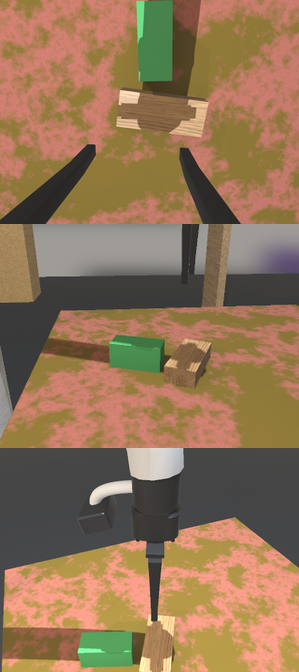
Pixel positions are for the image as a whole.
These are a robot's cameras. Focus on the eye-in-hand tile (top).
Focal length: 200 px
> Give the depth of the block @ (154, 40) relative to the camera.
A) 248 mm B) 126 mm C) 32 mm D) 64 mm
A)
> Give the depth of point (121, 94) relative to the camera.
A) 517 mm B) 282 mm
B)
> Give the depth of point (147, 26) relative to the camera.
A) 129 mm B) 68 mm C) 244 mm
C)
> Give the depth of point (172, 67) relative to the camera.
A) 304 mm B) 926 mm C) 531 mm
A)
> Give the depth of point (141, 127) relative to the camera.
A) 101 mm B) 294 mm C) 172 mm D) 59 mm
B)
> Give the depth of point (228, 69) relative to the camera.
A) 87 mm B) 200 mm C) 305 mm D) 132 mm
C)
